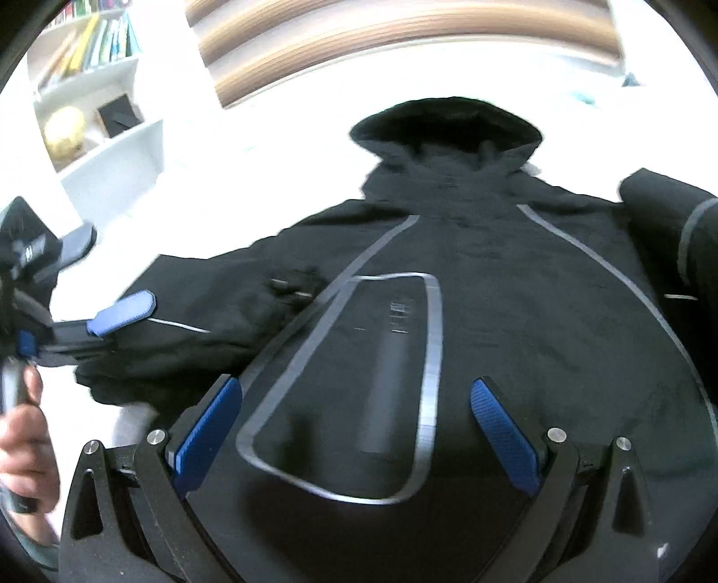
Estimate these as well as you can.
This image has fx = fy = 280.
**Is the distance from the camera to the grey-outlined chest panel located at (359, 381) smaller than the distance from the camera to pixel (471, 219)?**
Yes.

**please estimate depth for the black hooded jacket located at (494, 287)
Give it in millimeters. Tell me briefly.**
184 mm, roughly.

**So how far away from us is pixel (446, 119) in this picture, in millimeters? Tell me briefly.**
Looks like 317 mm.

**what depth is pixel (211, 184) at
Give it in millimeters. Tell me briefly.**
668 mm.

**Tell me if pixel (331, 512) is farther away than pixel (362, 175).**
No.

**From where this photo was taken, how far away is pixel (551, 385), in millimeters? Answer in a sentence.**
The depth is 122 mm.

